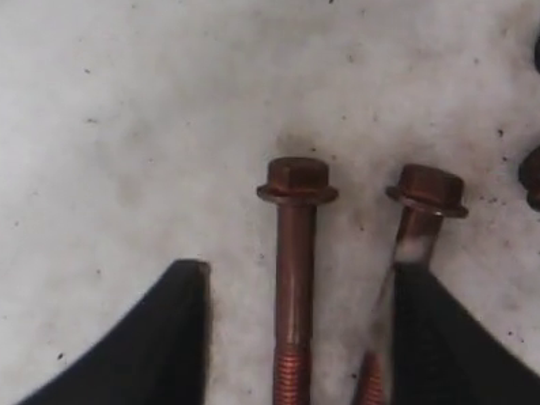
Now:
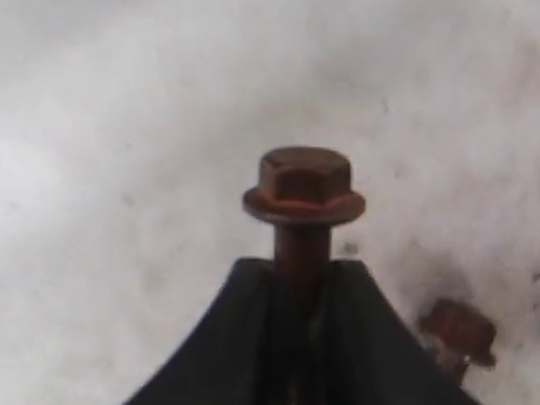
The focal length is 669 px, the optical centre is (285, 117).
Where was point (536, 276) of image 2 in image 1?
[500, 132]
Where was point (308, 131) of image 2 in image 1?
[261, 31]
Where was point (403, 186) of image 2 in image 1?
[361, 71]
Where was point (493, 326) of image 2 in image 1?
[462, 182]
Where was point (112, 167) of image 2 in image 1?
[79, 94]
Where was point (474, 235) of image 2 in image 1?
[436, 108]
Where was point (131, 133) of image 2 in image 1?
[91, 59]
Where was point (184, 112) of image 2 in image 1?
[138, 31]
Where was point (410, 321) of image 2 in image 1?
[386, 198]
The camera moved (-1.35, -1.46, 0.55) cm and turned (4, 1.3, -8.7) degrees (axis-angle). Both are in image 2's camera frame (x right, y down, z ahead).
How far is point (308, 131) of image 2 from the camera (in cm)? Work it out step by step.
Match in image 1: (261, 31)
Lens distortion: small
With the camera's turn undone = (261, 31) rotated by (-4, -1.3, 8.7) degrees = (256, 74)
Disparity in y = 74 - 131 = -57 px
Pixels from centre = 74 - 117 = -43 px
Depth = (focal length * move down - pixels from centre * move ahead) / disparity = (669 * (-1.46) - (-43) * 0.55) / (-57) = (-976.74 - (-23.65)) / (-57) = -953.09 / (-57) = 16.7 cm
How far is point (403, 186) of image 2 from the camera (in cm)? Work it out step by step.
Match in image 1: (361, 71)
Lens distortion: small
With the camera's turn undone = (361, 71) rotated by (-4, -1.3, 8.7) degrees = (348, 128)
Disparity in y = 128 - 186 = -58 px
Pixels from centre = 128 - 117 = 11 px
Depth = (focal length * move down - pixels from centre * move ahead) / disparity = (669 * (-1.46) - 11 * 0.55) / (-58) = (-976.74 - 6.05) / (-58) = -982.79 / (-58) = 16.9 cm
